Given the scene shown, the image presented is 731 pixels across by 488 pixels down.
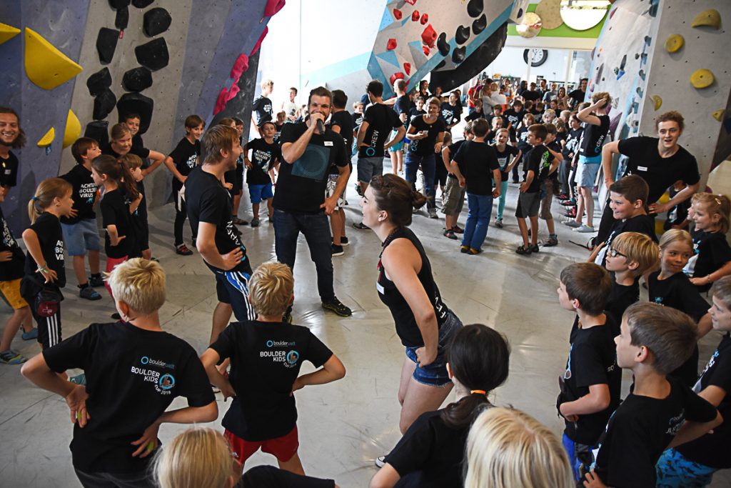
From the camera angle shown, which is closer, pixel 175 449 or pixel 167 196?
pixel 175 449

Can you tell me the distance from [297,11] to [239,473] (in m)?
10.4

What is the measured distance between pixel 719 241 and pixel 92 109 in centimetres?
554

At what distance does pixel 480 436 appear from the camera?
121 centimetres

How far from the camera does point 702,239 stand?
3775 mm

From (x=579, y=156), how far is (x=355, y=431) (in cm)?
561

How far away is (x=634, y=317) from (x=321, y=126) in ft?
8.99

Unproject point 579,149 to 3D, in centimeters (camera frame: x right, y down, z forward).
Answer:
(297, -131, 766)

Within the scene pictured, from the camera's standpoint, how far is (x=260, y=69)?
12.0m

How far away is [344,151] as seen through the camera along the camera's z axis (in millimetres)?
4309

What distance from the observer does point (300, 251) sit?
5.95m

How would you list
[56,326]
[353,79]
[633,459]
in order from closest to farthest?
1. [633,459]
2. [56,326]
3. [353,79]

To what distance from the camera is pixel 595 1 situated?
1639 centimetres

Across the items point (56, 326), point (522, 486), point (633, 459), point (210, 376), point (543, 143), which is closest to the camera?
point (522, 486)

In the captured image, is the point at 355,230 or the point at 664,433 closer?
the point at 664,433

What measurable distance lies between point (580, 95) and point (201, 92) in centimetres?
960

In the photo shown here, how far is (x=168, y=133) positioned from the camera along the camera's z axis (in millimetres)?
6652

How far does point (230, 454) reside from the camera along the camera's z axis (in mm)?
1354

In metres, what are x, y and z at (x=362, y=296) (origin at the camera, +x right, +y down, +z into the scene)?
(-0.03, 0.46, 4.85)

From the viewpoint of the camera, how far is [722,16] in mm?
5875

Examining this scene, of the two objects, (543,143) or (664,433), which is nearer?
(664,433)

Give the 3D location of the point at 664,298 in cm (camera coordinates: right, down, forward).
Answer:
(169, 31, 311)

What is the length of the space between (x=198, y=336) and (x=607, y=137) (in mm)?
7228
